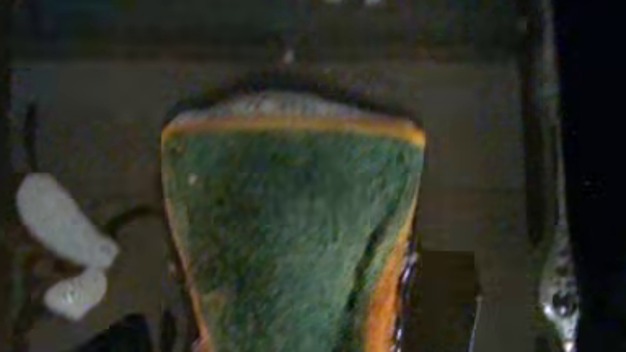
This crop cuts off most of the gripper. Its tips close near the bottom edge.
Where is the black tray near x=501, y=186 vertically relative to where my hand is pointing, in the wrist camera image (m)? Tell me briefly.
=> Target offset 0.006 m up.
Which way to the black tray near x=501, y=186 from the tool tip, left or right? Tell me briefly.
=> That's right.
Is the black tray near x=501, y=186 beyond where the jaws end up after a 0.022 m advance along their pointing direction?
=> yes
